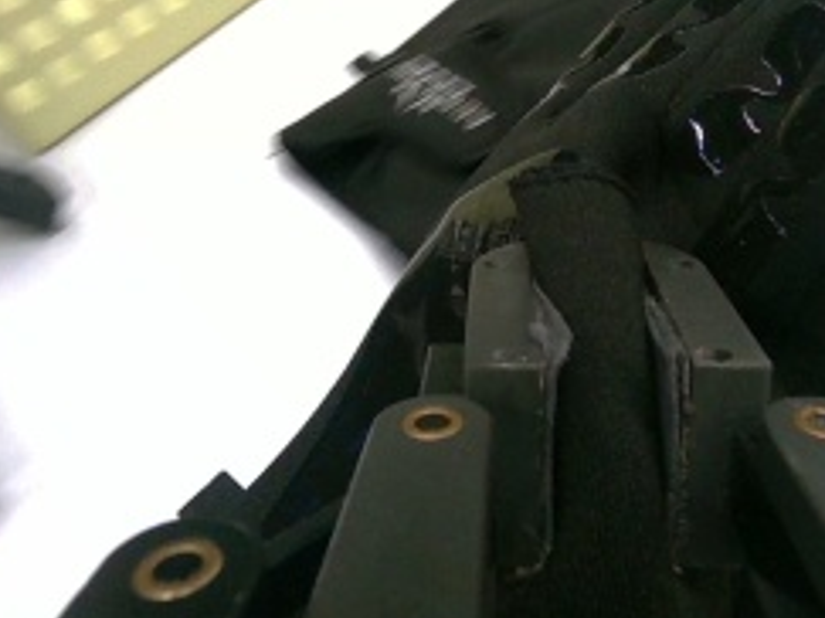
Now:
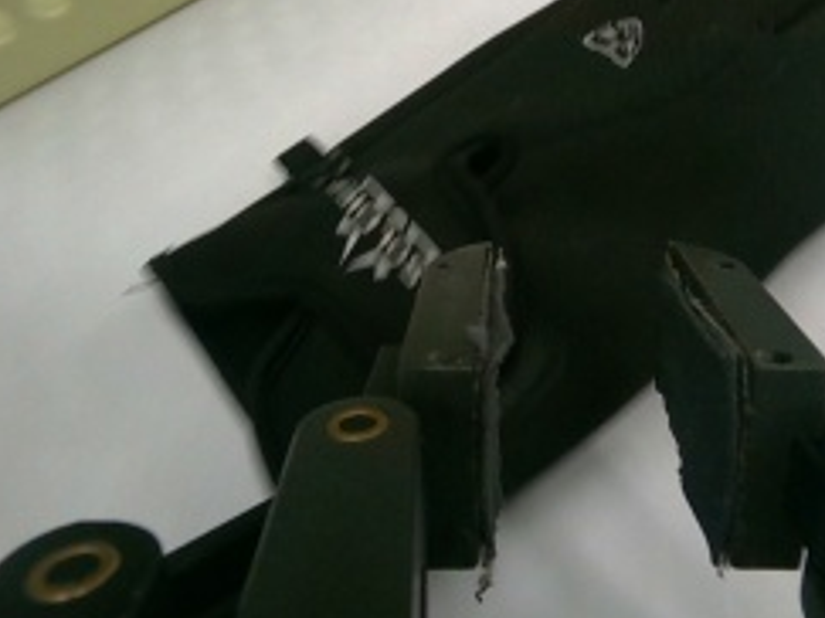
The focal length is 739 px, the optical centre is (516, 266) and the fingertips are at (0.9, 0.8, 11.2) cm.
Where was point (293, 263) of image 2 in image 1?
[375, 112]
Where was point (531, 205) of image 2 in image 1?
[522, 59]
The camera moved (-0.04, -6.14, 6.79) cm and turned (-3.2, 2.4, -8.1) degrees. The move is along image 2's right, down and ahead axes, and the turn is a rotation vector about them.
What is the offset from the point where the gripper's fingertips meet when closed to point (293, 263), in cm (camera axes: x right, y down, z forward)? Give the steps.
In image 1: (375, 112)
Lens distortion: small
With the camera's turn undone = (375, 112) rotated by (3.2, -2.4, 8.1) degrees = (367, 46)
Disparity in y = 46 - 263 = -217 px
Pixels from centre = 46 - 266 = -220 px
Depth = (focal length × move down - pixels from centre × move ahead) / disparity = (739 × (-6.14) - (-220) × 6.79) / (-217) = (-4537.46 - (-1493.8)) / (-217) = -3043.66 / (-217) = 14.0 cm
Right of the camera = (x - centre x) × depth / focal length = (293 - 516) × 14.0 / 739 = -4.2 cm
Down from the camera = (y - centre y) × depth / focal length = (263 - 266) × 14.0 / 739 = -0.1 cm
Offset = (right, down, depth) - fingertips = (-4.2, -0.1, 14.0) - (0.9, 0.8, 11.2) = (-5.1, -0.9, 2.8) cm
Would closing now pinch that exact spot? no
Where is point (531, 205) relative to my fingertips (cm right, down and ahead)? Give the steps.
In image 1: (522, 59)
Lens distortion: small
With the camera's turn undone = (522, 59) rotated by (3.2, -2.4, 8.1) degrees = (524, 15)
Disparity in y = 15 - 205 = -190 px
Pixels from centre = 15 - 266 = -251 px
Depth = (focal length × move down - pixels from centre × move ahead) / disparity = (739 × (-6.14) - (-251) × 6.79) / (-190) = (-4537.46 - (-1704.29)) / (-190) = -2833.17 / (-190) = 14.9 cm
Right of the camera = (x - centre x) × depth / focal length = (531 - 516) × 14.9 / 739 = 0.3 cm
Down from the camera = (y - centre y) × depth / focal length = (205 - 266) × 14.9 / 739 = -1.2 cm
Offset = (right, down, depth) - fingertips = (0.3, -1.2, 14.9) - (0.9, 0.8, 11.2) = (-0.6, -2.0, 3.7) cm
Would closing now pinch that exact spot? no
